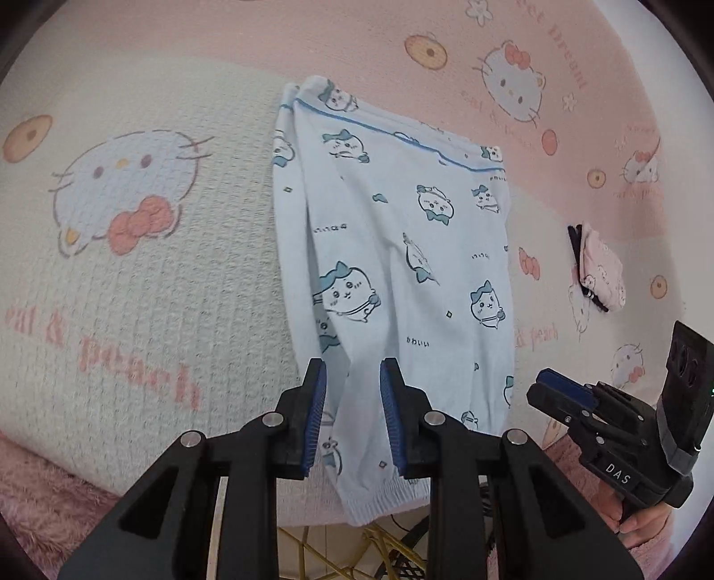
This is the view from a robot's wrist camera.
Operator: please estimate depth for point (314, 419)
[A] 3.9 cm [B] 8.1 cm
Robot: B
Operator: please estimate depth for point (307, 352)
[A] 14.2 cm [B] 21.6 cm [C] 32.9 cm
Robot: A
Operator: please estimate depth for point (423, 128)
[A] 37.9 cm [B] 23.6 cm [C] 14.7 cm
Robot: B
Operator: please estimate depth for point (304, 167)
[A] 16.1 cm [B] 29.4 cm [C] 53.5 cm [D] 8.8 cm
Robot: A
